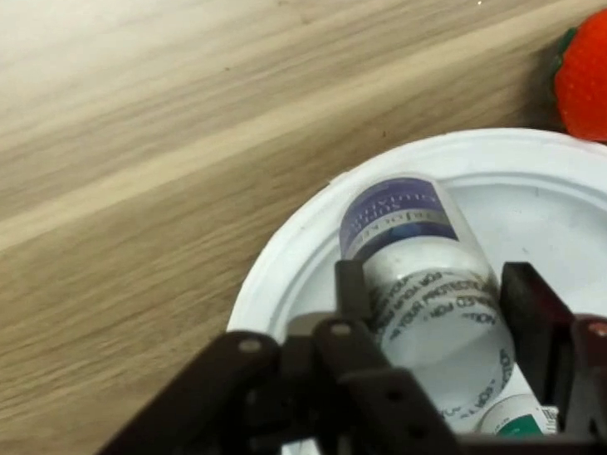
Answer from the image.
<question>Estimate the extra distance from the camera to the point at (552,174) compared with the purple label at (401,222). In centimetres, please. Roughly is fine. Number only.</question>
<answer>4</answer>
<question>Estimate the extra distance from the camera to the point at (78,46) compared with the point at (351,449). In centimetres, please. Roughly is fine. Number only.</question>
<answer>13</answer>
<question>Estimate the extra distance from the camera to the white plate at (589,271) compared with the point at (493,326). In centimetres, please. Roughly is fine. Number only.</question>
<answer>10</answer>
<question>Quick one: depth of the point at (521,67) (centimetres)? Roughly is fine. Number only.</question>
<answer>23</answer>
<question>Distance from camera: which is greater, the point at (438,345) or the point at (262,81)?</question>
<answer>point at (262,81)</answer>
